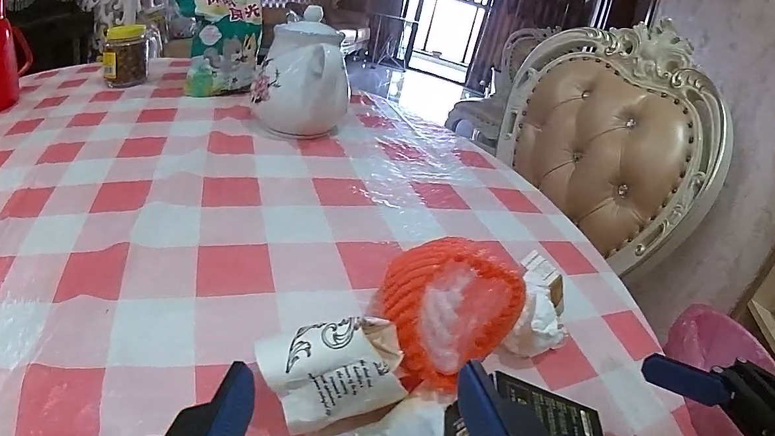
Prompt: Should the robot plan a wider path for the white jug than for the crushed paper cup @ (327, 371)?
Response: yes

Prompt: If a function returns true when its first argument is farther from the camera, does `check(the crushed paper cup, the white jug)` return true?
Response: no

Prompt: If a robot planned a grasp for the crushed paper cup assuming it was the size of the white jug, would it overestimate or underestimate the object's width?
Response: overestimate

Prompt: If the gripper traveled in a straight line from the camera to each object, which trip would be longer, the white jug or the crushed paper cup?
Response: the white jug

